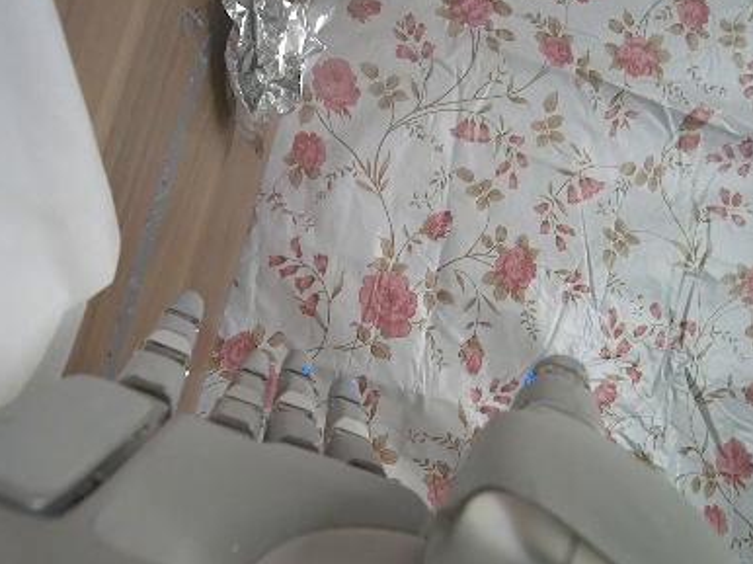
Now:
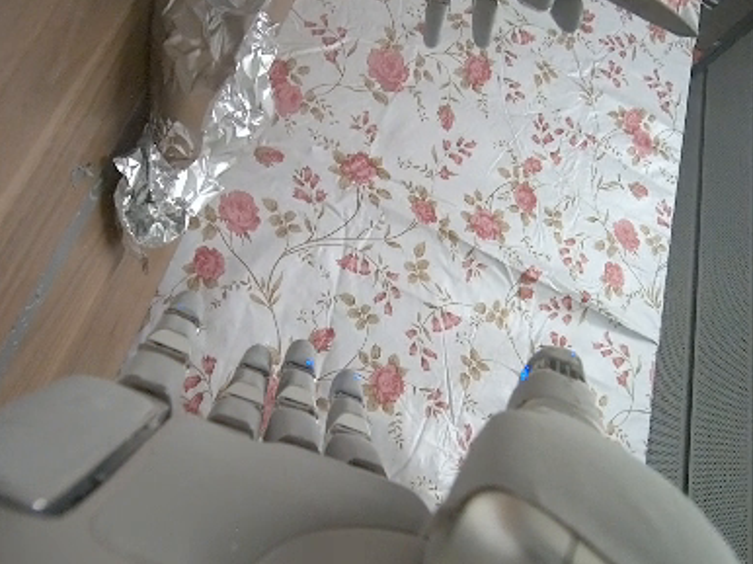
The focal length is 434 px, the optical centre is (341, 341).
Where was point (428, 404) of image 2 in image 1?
[564, 289]
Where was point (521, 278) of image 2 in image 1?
[685, 122]
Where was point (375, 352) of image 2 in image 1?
[500, 234]
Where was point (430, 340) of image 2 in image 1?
[565, 214]
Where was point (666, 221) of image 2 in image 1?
out of view
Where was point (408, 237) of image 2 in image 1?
[536, 87]
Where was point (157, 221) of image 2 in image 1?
[267, 90]
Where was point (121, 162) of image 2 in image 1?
[230, 6]
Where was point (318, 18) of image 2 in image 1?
out of view
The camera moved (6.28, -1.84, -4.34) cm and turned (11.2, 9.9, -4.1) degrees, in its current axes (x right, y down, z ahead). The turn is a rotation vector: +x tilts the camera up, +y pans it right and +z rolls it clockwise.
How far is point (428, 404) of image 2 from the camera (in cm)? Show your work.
Same point in image 1: (564, 289)
Lens distortion: small
Corrected for the turn = (564, 289) rotated by (-11.2, -9.9, 4.1) degrees = (476, 387)
Disparity in x = 476 − 428 = 48 px
Pixels from centre = 476 − 341 = 135 px
Depth = (focal length × move right − pixels from centre × move ahead) / disparity = (434 × 6.28 − 135 × (-4.34)) / 48 = (2725.52 − (-585.9)) / 48 = 3311.42 / 48 = 69.0 cm
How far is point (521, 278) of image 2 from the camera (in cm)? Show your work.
Same point in image 1: (685, 122)
Lens distortion: small, but non-square pixels can throw off triangulation
Depth ≈ 77.4 cm
